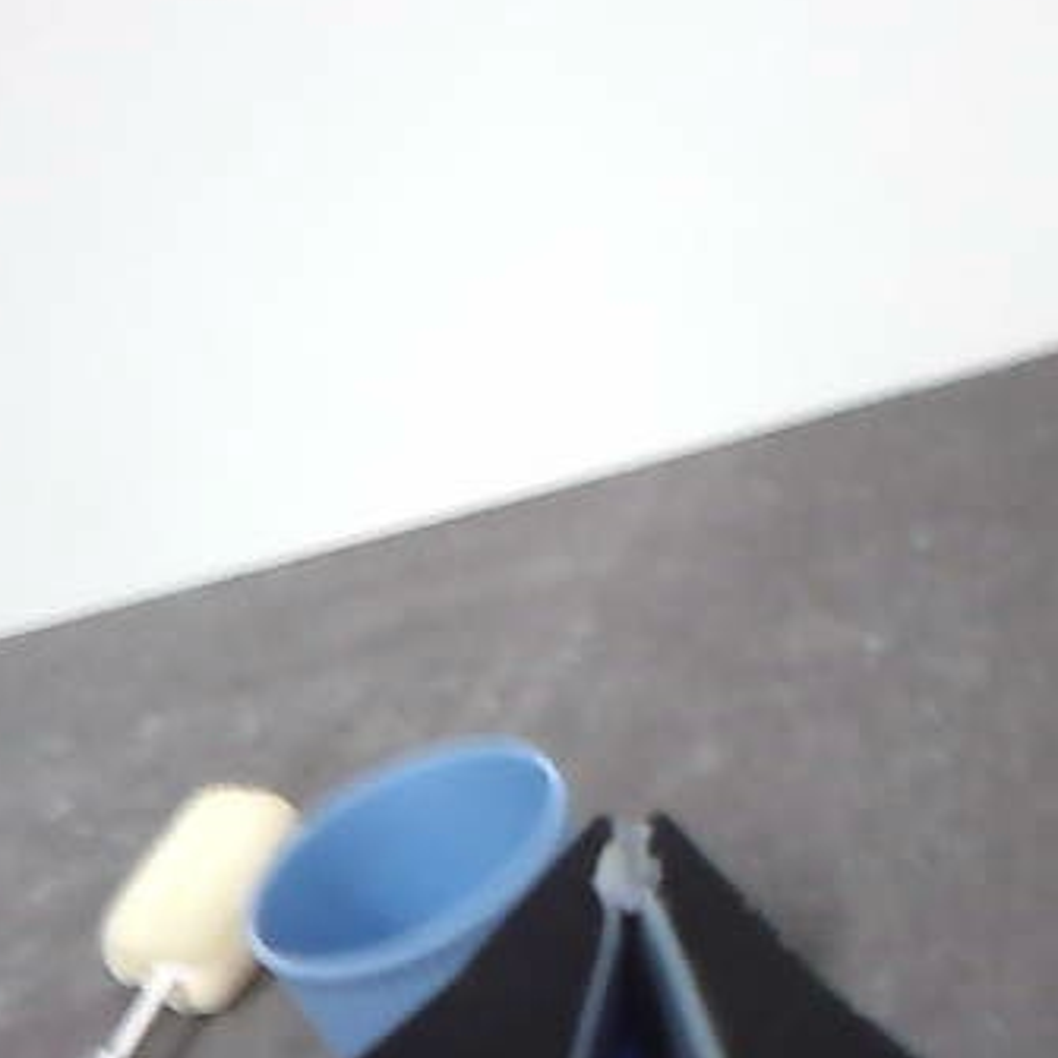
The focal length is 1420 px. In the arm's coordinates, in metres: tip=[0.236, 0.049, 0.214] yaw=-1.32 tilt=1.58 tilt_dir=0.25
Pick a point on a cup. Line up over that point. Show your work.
Cup: at (405, 882)
Where the gripper would land: below the picture
Offset right in the picture ≈ -0.098 m
Offset up in the picture ≈ 0.211 m
Picture right, in the arm's axes = (cos(yaw), sin(yaw)) = (cos(-1.32), sin(-1.32)) = (0.248, -0.969)
Picture up, in the arm's axes = (-sin(yaw), cos(yaw)) = (0.969, 0.248)
Move = offset right × picture right + offset up × picture up = -0.098 × (0.248, -0.969) + 0.211 × (0.969, 0.248) = (0.180, 0.147) m
Goal = tip + move = (0.236, 0.049) + (0.180, 0.147) = (0.416, 0.196) m
Distance to move = √(0.180² + 0.147²) = 0.232 m
Lined up to begin with (within 0.02 m)? 0.232 ≥ 0.02, so no
